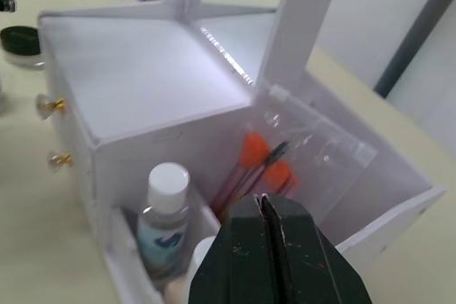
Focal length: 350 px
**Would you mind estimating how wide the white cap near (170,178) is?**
2.1 centimeters.

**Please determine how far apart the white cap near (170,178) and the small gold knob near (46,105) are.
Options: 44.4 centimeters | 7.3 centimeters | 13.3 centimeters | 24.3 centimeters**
13.3 centimeters

